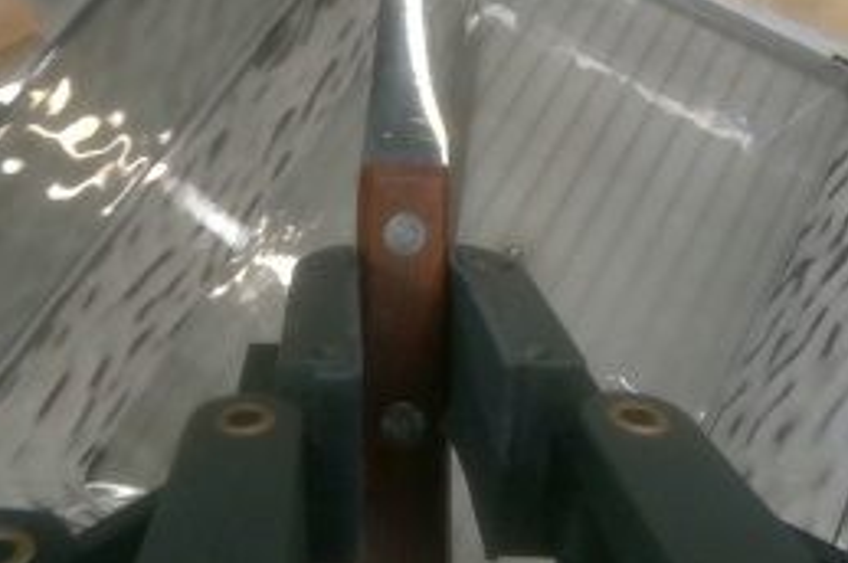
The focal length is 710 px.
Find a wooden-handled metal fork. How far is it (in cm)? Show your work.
Position in the image: (404, 270)
Edges: (357, 254), (446, 255)
Size in pixels = sqrt((446 - 357)^2 + (255 - 254)^2) = 89 px
Real size ≈ 1.1 cm
Depth = focal length * real size / size in pixels = 710 * 1.1 / 89 = 8.8 cm
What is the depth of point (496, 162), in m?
0.237
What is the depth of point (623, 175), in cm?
23.6
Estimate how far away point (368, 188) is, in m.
0.087
